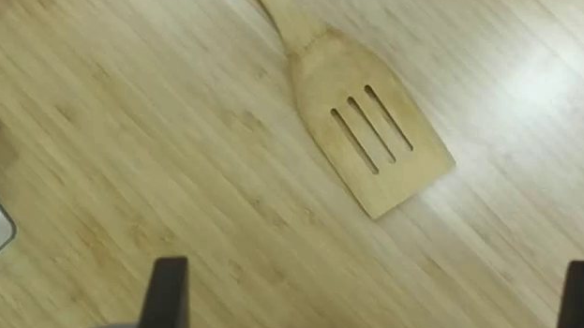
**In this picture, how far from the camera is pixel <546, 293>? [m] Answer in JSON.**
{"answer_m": 0.408}

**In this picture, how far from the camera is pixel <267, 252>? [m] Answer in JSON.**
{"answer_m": 0.420}

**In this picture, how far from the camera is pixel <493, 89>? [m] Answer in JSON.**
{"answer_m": 0.412}

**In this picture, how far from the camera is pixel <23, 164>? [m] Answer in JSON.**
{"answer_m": 0.433}

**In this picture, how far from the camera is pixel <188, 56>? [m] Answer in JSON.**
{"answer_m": 0.426}

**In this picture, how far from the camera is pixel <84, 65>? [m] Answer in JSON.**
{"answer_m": 0.431}

